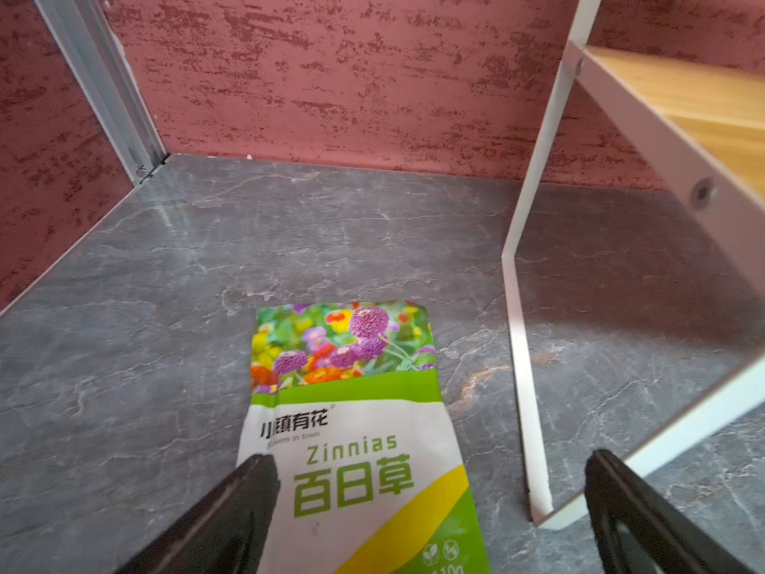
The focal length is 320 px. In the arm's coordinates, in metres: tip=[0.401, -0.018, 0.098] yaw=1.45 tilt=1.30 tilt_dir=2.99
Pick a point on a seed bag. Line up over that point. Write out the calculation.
Seed bag: at (348, 417)
Spot straight below the gripper: (409, 537)
Error right in the image: about -0.037 m
Error up in the image: about 0.050 m
Image right, in the arm's axes = (cos(yaw), sin(yaw)) = (cos(1.45), sin(1.45)) = (0.121, 0.993)
Image up, in the arm's axes = (-sin(yaw), cos(yaw)) = (-0.993, 0.121)
Move = error right * image right + error up * image up = -0.037 * (0.121, 0.993) + 0.050 * (-0.993, 0.121) = (-0.054, -0.031) m
New position = tip + move = (0.401, -0.018) + (-0.054, -0.031) = (0.347, -0.049) m
Distance to move = sqrt((-0.054)^2 + (-0.031)^2) = 0.062 m
Already lined up (within 0.02 m)? 0.062 >= 0.02, so no
